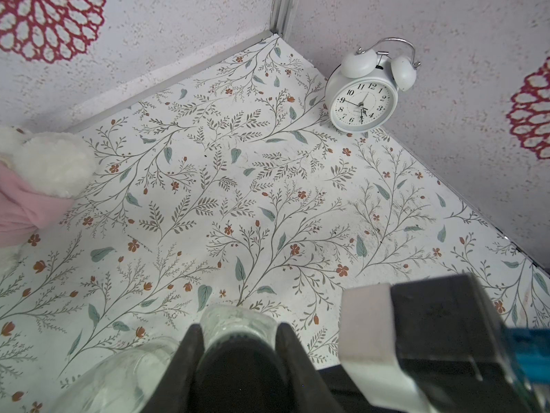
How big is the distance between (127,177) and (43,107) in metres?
0.181

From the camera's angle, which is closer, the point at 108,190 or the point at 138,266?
the point at 138,266

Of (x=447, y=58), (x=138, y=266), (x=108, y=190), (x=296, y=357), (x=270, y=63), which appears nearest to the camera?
(x=296, y=357)

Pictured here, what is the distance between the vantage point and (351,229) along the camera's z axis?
1.261 ft

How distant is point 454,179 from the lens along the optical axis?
49.7cm

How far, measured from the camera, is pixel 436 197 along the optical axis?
1.453 feet

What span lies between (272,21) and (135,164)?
474 millimetres

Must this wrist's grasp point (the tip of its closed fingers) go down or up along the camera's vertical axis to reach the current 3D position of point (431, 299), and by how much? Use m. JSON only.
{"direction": "up", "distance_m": 0.021}

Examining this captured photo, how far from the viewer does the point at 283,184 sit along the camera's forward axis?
391 mm

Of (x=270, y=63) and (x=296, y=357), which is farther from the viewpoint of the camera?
(x=270, y=63)

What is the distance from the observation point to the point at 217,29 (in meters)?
0.475

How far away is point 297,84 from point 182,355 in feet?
1.658

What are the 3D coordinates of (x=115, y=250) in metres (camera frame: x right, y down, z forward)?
(-0.227, 0.058, 0.300)

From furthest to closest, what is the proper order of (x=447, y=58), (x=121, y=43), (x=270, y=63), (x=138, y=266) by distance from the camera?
(x=270, y=63), (x=447, y=58), (x=121, y=43), (x=138, y=266)

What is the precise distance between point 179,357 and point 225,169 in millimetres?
331

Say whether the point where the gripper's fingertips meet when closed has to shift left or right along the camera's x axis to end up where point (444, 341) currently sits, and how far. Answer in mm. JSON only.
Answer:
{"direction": "right", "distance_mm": 60}

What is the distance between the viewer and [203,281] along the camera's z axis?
0.310 meters

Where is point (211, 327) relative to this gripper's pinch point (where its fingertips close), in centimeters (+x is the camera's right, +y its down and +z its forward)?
(-1.1, -0.6, -0.8)

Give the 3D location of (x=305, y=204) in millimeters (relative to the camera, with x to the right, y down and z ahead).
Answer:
(45, -3, 385)

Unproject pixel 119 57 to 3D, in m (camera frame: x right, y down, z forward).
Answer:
(-0.273, -0.246, 0.369)

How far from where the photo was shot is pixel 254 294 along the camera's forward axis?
318 millimetres

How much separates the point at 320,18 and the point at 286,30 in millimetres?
91

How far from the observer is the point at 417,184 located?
1.461 ft

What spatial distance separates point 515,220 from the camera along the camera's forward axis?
0.466 meters

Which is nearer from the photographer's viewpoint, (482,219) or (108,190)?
(108,190)

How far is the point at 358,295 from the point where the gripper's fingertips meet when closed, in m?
0.049

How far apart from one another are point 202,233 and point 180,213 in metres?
0.046
